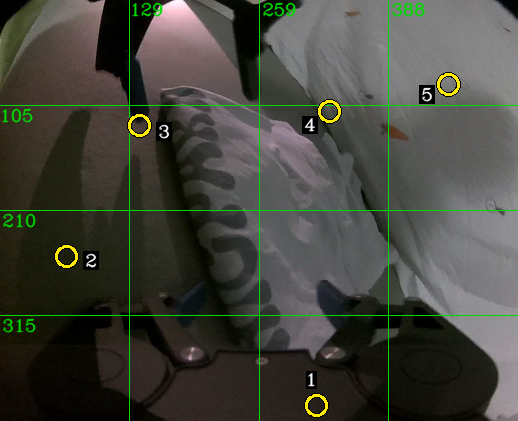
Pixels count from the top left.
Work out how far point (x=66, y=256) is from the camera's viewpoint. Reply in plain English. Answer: About 0.113 meters.
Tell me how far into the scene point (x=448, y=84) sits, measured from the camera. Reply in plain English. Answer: 0.328 meters from the camera.
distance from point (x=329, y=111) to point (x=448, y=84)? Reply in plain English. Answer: Best guess: 0.314 meters.
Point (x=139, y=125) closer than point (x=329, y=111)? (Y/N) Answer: Y
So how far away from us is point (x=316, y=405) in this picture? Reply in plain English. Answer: Approximately 0.039 meters.
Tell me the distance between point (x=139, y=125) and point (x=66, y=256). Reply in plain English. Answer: Looks like 0.140 meters.
